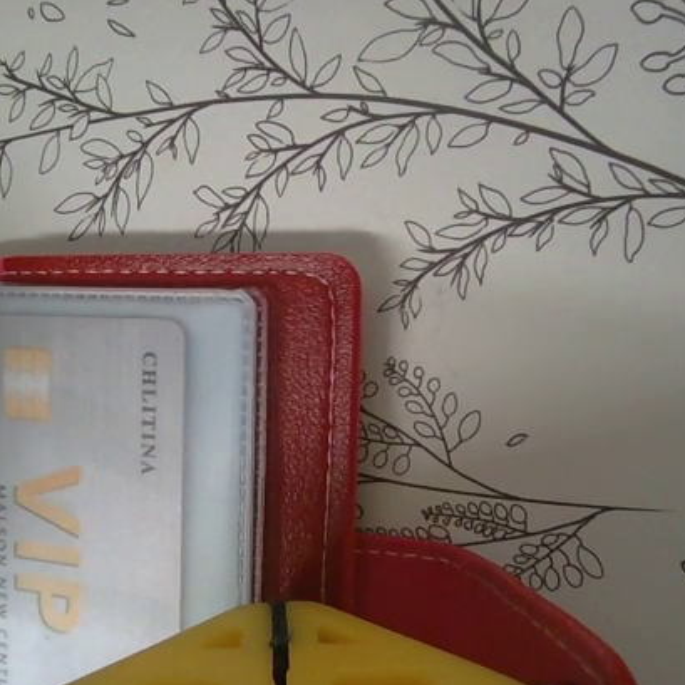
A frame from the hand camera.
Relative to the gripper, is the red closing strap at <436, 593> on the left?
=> no
